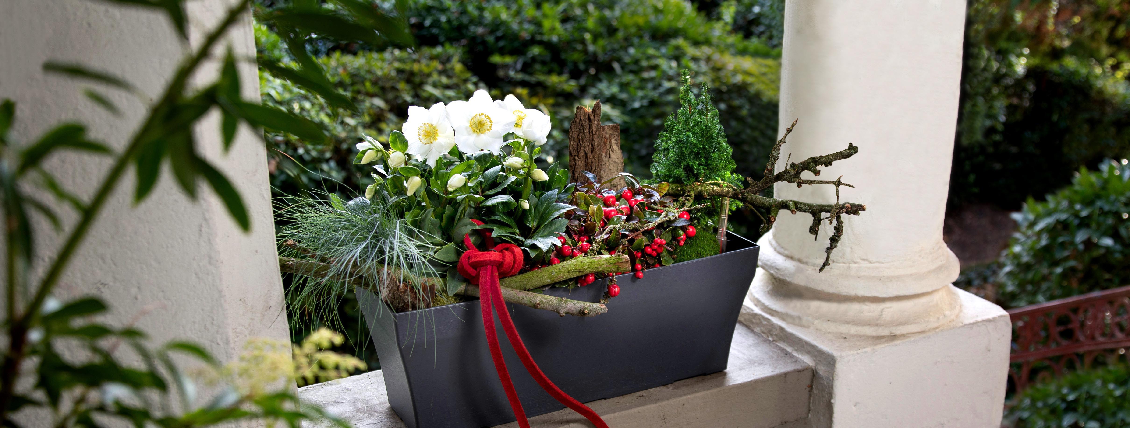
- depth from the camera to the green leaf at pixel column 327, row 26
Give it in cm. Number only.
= 67.7
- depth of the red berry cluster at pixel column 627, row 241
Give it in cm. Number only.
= 118.2
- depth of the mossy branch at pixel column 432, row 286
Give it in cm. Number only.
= 107.3
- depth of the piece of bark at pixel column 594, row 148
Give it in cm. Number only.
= 129.6
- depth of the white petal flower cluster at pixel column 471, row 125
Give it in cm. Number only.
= 111.4
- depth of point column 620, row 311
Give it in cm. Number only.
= 117.4
